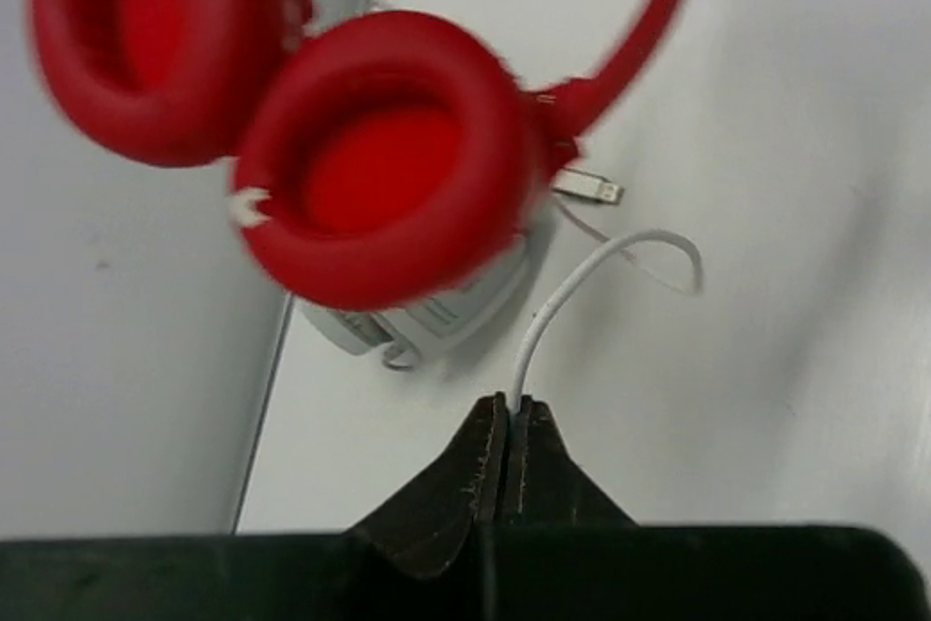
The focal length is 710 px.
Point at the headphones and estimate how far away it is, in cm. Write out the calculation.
Position in the image: (395, 157)
Edge pixels: (58, 104), (610, 104)
Span in pixels = 610 - 58 = 552 px
Actual span: about 16.3 cm
Depth = focal length * actual span / span in pixels = 710 * 16.3 / 552 = 21.0 cm
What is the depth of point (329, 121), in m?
0.204
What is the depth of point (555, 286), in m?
0.468
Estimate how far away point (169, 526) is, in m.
0.630
